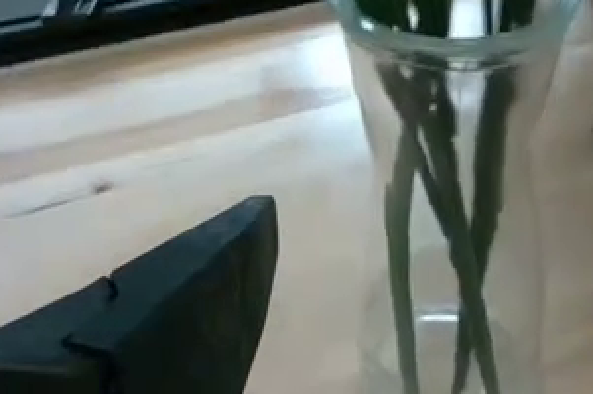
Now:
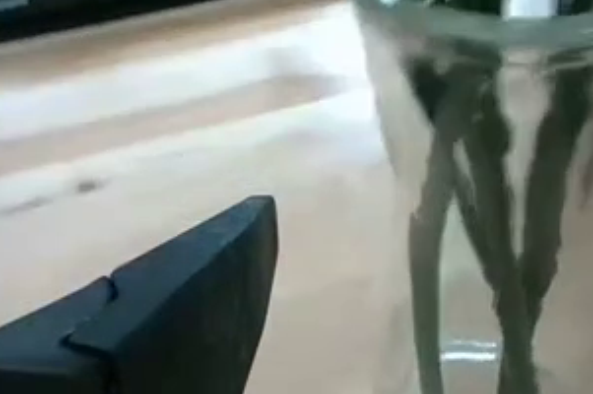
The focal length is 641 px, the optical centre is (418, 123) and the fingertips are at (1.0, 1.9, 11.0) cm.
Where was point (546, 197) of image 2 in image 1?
[484, 169]
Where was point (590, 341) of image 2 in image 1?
[528, 295]
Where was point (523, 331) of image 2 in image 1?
[473, 278]
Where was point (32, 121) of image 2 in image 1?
[51, 131]
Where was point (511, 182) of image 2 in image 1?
[461, 158]
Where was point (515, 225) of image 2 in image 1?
[466, 192]
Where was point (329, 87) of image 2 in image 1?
[318, 99]
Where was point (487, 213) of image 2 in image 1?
[442, 181]
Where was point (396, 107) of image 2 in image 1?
[374, 105]
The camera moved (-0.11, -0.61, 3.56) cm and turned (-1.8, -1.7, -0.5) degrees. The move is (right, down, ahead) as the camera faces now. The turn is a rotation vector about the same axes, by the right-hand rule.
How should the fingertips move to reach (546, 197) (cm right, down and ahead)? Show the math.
Same point in image 1: (484, 169)
Lens distortion: small
Without the rotation = (484, 169) rotated by (1.8, 1.7, 0.5) degrees = (503, 150)
Parallax in y = 150 − 197 = -47 px
Pixels from centre = 150 − 123 = 27 px
Depth = (focal length × move down − pixels from centre × move ahead) ÷ parallax = (641 × (-0.61) − 27 × 3.56) ÷ (-47) = (-391.01 − 96.12) ÷ (-47) = -487.13 ÷ (-47) = 10.4 cm
Right of the camera = (x − centre x) × depth ÷ focal length = (546 − 418) × 10.4 ÷ 641 = 2.1 cm
Down from the camera = (y − centre y) × depth ÷ focal length = (197 − 123) × 10.4 ÷ 641 = 1.2 cm
Offset = (right, down, depth) − fingertips = (2.1, 1.2, 10.4) − (1.0, 1.9, 11.0) = (1.1, -0.7, -0.6) cm
Is that point where the fingertips would close? yes
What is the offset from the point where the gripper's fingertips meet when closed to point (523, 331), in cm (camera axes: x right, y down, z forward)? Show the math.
Same point in image 1: (473, 278)
Lens distortion: small
Without the rotation = (473, 278) rotated by (1.8, 1.7, 0.5) degrees = (490, 258)
Parallax in y = 258 − 331 = -73 px
Pixels from centre = 258 − 123 = 135 px
Depth = (focal length × move down − pixels from centre × move ahead) ÷ parallax = (641 × (-0.61) − 135 × 3.56) ÷ (-73) = (-391.01 − 480.6) ÷ (-73) = -871.61 ÷ (-73) = 11.9 cm
Right of the camera = (x − centre x) × depth ÷ focal length = (523 − 418) × 11.9 ÷ 641 = 1.9 cm
Down from the camera = (y − centre y) × depth ÷ focal length = (331 − 123) × 11.9 ÷ 641 = 3.9 cm
Offset = (right, down, depth) − fingertips = (1.9, 3.9, 11.9) − (1.0, 1.9, 11.0) = (0.9, 2.0, 0.9) cm
Is that point where the fingertips would close? no
